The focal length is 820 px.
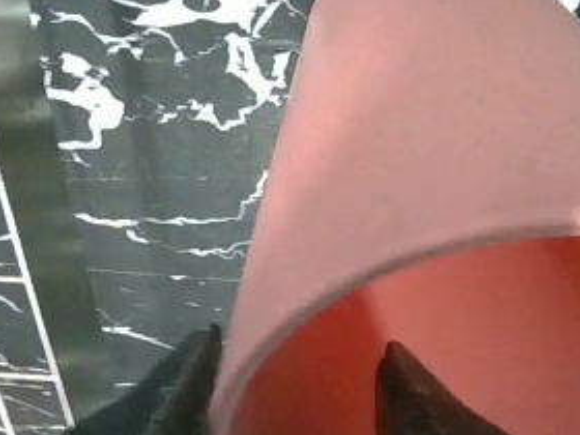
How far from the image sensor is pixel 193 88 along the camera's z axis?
8.94 inches

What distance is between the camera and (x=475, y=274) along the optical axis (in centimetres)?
18.1

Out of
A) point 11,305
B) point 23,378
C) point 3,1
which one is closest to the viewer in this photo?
point 3,1

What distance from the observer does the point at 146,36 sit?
219 mm

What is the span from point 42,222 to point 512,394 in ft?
0.543

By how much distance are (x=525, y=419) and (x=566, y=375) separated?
1.2 centimetres

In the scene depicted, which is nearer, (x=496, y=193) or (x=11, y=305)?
(x=496, y=193)

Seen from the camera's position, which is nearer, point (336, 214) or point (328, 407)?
point (336, 214)

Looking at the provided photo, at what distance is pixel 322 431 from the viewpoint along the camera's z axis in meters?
0.147

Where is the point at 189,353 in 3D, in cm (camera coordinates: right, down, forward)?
(-1.6, 2.2, 12.9)

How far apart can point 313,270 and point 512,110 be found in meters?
0.035

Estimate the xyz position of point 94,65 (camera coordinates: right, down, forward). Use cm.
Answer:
(-5.4, -4.2, 22.6)

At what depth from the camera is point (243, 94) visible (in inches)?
8.93

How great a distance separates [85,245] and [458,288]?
136mm

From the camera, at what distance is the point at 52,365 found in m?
0.305

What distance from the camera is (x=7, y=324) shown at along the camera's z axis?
294mm

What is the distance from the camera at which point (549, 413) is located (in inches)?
5.92

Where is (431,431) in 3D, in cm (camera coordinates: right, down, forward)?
(1.7, 2.5, 9.4)

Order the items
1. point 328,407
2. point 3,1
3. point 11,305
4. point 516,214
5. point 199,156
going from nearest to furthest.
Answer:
point 516,214 < point 328,407 < point 3,1 < point 199,156 < point 11,305

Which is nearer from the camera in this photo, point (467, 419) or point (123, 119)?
point (467, 419)

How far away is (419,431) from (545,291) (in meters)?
0.082

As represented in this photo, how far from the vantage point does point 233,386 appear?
101 mm

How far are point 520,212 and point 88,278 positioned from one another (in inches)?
8.39
